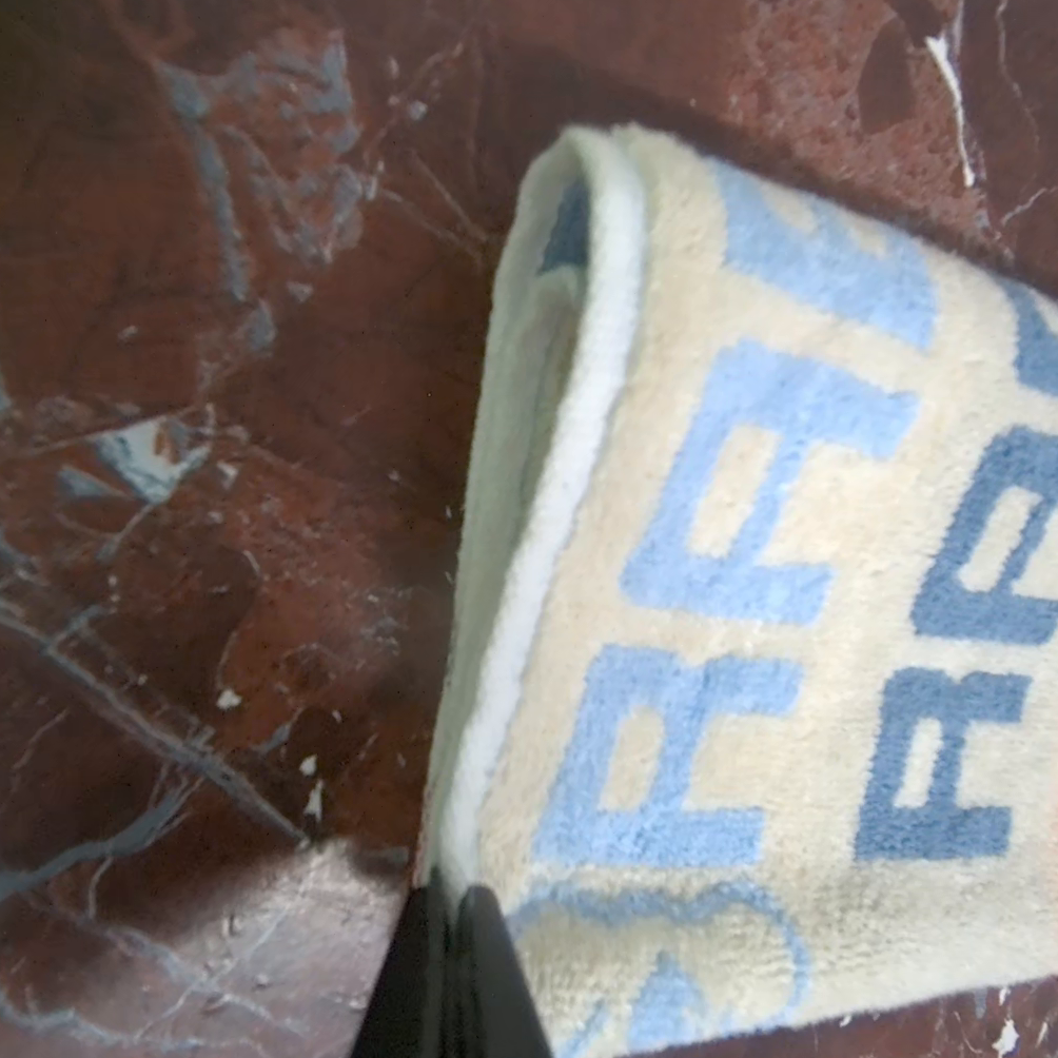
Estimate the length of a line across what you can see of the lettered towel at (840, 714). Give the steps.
Physical size ~ 13.0 cm
Endpoints: (700, 1039), (1025, 287)
Apparent size = sqrt((1025 - 700)**2 + (1039 - 287)**2) = 819 px
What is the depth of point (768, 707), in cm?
11.8
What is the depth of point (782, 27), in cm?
11.7
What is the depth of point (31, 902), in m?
0.094
